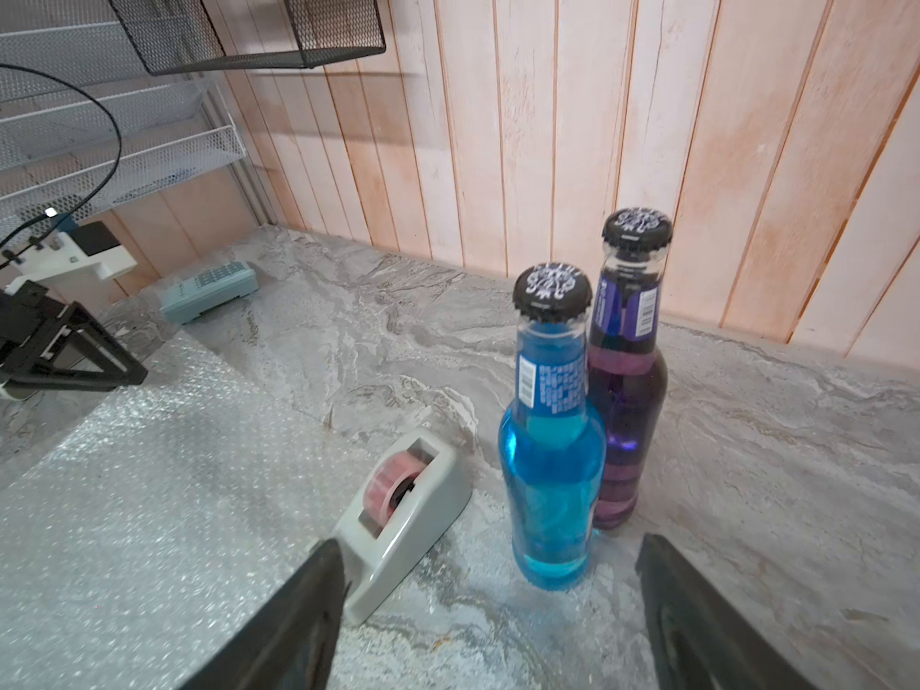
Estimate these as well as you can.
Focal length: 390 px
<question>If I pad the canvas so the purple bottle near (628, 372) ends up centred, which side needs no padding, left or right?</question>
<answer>left</answer>
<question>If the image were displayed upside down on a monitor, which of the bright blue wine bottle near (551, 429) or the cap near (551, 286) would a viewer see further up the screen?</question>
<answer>the bright blue wine bottle</answer>
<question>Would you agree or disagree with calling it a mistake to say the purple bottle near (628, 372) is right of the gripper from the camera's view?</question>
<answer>disagree</answer>
